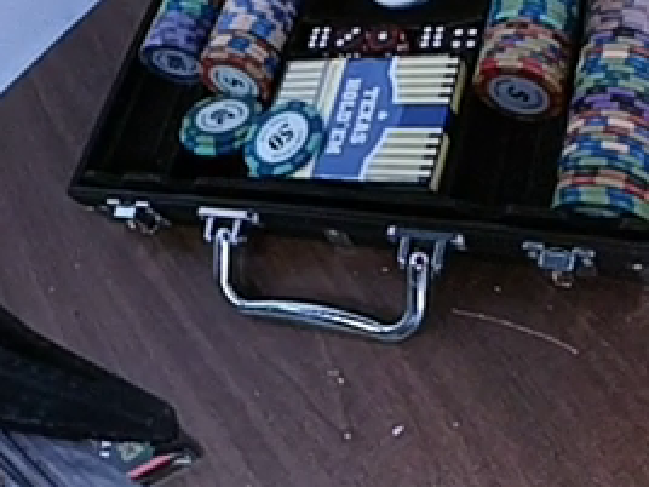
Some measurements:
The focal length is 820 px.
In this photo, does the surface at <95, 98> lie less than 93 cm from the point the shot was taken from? yes
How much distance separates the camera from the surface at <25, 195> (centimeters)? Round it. 47
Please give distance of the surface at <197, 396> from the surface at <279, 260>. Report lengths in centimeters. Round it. 7
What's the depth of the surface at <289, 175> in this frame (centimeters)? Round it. 36
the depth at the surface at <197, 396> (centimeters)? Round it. 37
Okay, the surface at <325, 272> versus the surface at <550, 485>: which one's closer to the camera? surface at <550, 485>
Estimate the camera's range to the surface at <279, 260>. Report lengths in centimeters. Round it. 38
